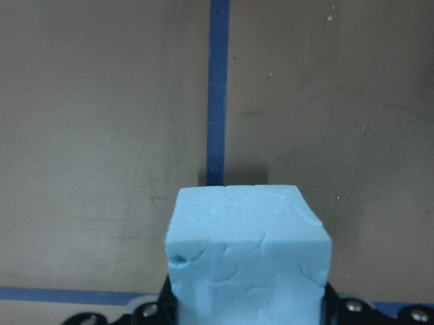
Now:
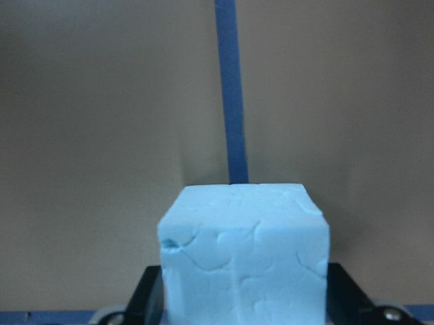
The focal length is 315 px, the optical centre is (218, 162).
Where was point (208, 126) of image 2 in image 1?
out of view
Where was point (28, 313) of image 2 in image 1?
out of view
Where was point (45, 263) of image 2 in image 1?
out of view
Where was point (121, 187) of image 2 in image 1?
out of view
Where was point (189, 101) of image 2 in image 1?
out of view
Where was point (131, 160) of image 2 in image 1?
out of view
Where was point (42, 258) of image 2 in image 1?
out of view
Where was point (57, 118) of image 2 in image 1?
out of view
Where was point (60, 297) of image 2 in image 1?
out of view
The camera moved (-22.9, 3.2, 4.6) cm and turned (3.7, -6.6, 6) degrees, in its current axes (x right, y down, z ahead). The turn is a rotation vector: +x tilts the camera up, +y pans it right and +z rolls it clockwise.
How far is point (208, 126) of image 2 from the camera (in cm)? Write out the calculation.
Same point in image 1: out of view, so can't triangulate
Depth ~ 16.2 cm
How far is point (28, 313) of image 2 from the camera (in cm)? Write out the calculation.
Same point in image 1: out of view, so can't triangulate
Depth ~ 19.6 cm
